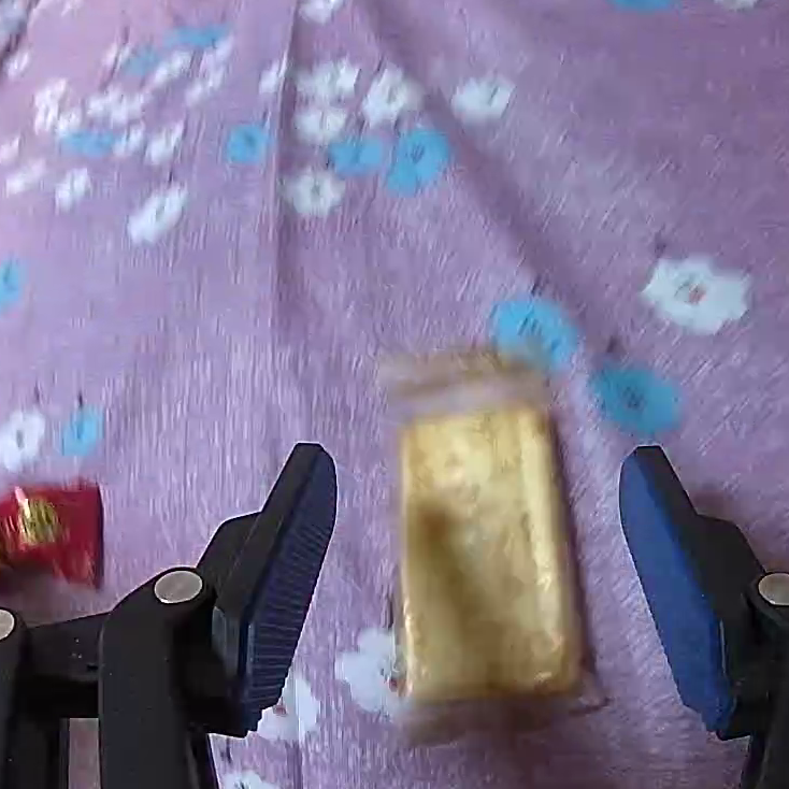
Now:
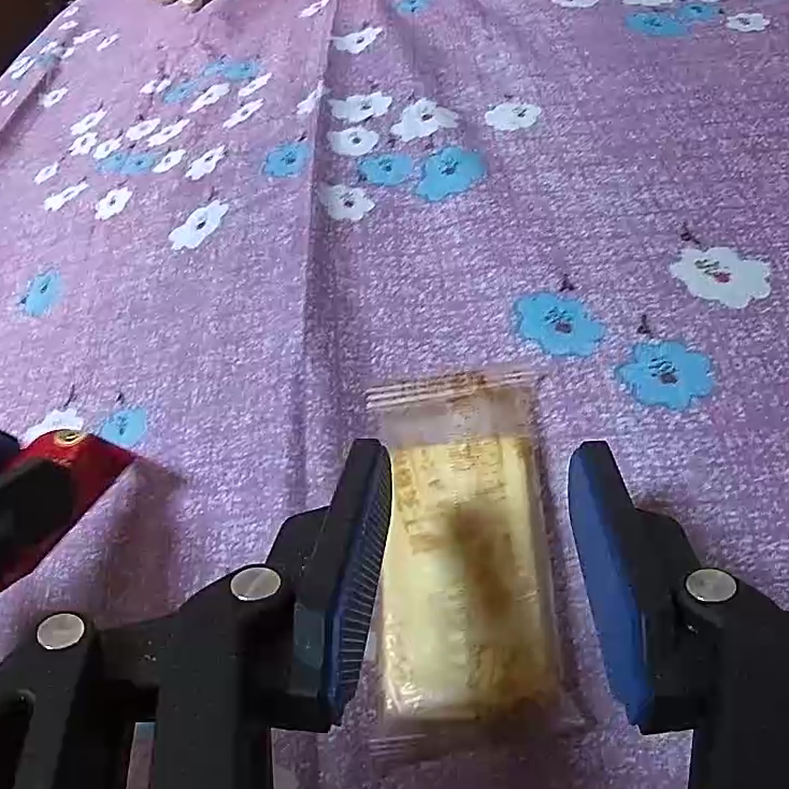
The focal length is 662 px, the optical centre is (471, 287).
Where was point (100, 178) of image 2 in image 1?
[61, 158]
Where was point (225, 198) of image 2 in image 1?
[184, 184]
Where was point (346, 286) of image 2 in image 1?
[314, 286]
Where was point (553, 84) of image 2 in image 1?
[526, 61]
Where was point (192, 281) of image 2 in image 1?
[151, 276]
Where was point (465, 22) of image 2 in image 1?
out of view
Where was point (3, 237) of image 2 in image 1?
out of view
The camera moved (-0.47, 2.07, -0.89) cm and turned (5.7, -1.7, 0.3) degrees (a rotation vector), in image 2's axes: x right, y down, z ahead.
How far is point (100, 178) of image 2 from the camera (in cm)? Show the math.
Match in image 1: (61, 158)
Lens distortion: too large to triangulate
Depth by eye ≈ 29.0 cm
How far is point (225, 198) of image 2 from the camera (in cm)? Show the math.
Match in image 1: (184, 184)
Lens distortion: too large to triangulate
Depth by eye ≈ 25.0 cm
